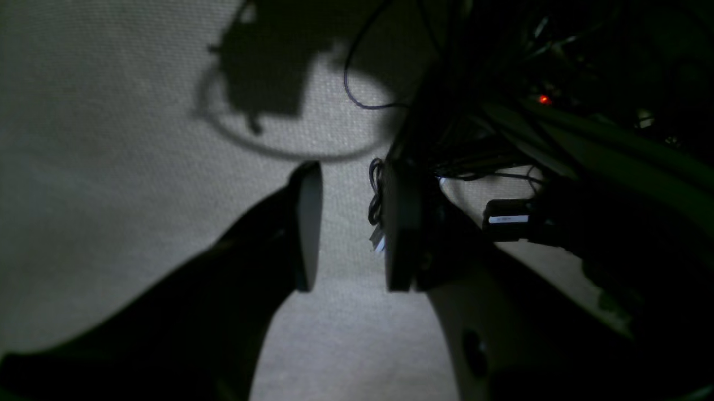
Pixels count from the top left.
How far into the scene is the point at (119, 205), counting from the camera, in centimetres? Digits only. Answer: 19.9
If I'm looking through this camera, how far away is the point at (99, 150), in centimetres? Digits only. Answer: 18.3
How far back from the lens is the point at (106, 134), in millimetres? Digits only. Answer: 179
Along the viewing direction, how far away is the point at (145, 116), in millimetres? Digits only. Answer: 175
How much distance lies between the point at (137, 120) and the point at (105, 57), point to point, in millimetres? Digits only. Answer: 33
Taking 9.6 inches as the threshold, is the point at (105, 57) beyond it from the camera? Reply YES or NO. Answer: NO
